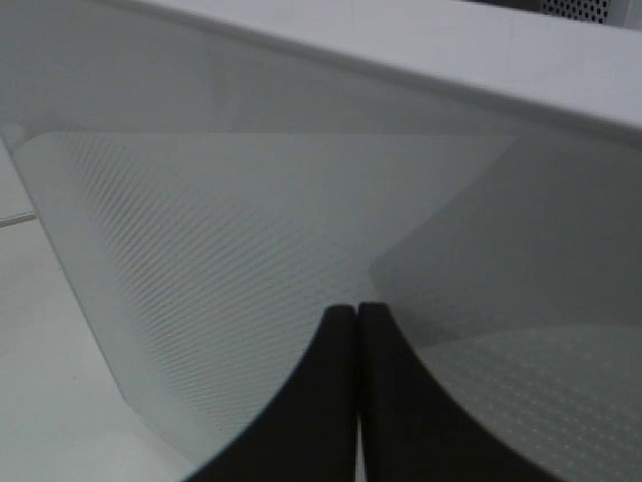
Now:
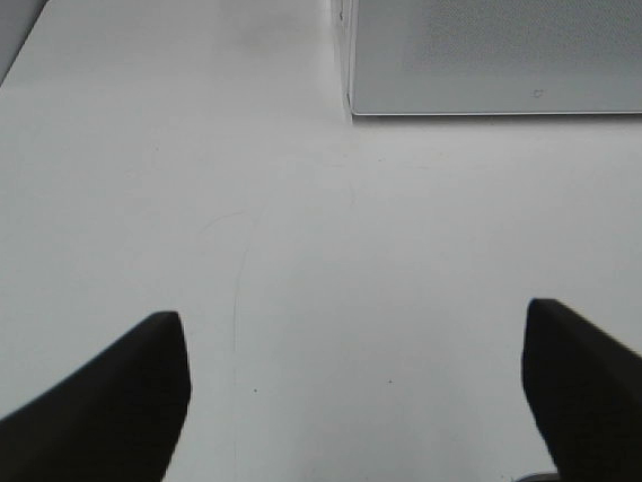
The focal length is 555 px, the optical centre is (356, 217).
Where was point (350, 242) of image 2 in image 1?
out of view
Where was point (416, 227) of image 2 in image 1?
out of view
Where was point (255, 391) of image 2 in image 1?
out of view
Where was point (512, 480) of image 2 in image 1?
out of view
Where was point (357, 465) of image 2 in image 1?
out of view
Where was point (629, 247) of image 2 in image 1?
out of view
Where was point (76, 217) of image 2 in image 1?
out of view
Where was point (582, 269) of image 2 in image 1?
out of view
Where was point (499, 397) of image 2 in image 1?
out of view
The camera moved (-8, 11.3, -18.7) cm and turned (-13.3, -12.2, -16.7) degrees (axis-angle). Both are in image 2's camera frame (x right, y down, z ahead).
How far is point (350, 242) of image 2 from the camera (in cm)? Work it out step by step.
Same point in image 1: out of view, so can't triangulate
Estimated depth ≈ 46.1 cm
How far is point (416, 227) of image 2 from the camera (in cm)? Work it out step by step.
Same point in image 1: out of view, so can't triangulate
Estimated depth ≈ 47.0 cm
